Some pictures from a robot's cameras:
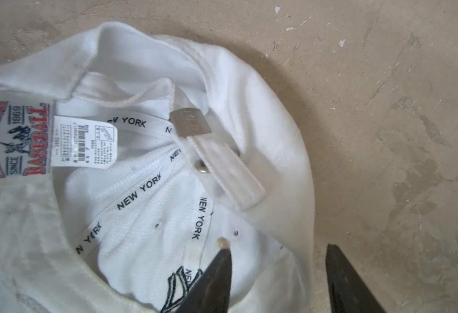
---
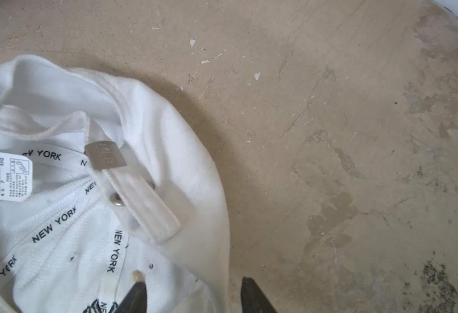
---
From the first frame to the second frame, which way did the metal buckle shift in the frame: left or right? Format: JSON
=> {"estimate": "left"}
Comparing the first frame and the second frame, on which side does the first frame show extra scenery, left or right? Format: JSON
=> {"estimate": "left"}
